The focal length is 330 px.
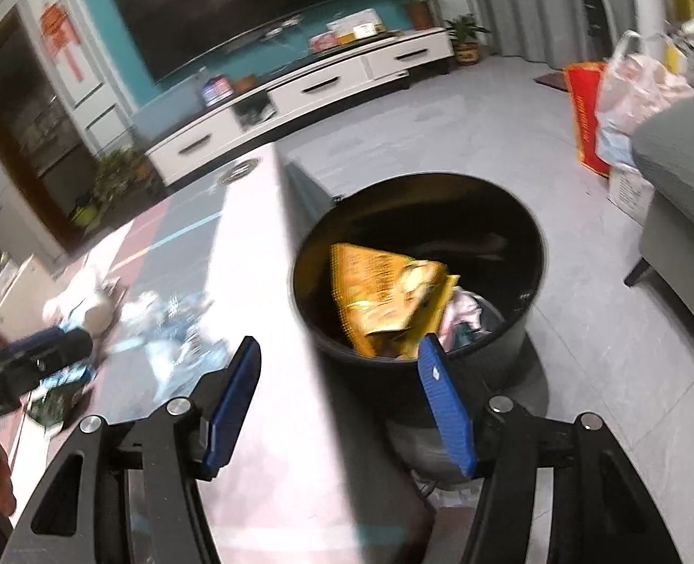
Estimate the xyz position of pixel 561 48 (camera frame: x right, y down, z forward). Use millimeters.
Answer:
(1357, -1421, 1311)

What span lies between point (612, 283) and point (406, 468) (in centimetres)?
62.2

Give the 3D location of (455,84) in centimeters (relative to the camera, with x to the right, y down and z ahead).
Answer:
(66.4, -117.5, 163.8)

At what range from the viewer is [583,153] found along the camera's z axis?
81.5 cm

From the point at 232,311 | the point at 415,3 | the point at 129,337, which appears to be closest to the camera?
the point at 232,311

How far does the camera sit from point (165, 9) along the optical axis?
123.7 centimetres

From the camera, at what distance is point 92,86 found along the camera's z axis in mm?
1401

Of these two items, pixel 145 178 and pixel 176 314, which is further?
pixel 145 178

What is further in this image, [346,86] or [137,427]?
[346,86]

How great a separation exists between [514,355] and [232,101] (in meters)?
1.893

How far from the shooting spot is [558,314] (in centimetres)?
59.7

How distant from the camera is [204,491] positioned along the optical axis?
187 millimetres

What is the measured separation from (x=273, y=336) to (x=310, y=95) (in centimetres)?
182.2

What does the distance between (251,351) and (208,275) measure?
28.6 cm

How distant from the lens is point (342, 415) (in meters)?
0.230

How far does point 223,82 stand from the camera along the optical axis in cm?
156.4

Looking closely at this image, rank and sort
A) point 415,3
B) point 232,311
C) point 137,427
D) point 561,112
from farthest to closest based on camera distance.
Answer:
point 415,3 → point 561,112 → point 232,311 → point 137,427

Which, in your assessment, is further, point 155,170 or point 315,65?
point 155,170

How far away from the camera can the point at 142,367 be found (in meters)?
0.294

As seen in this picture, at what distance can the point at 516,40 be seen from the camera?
5.418 ft

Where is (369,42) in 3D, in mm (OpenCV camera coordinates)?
(139, -1413, 1562)

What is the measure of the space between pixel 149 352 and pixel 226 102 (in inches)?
71.07

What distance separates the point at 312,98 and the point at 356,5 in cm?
76.4
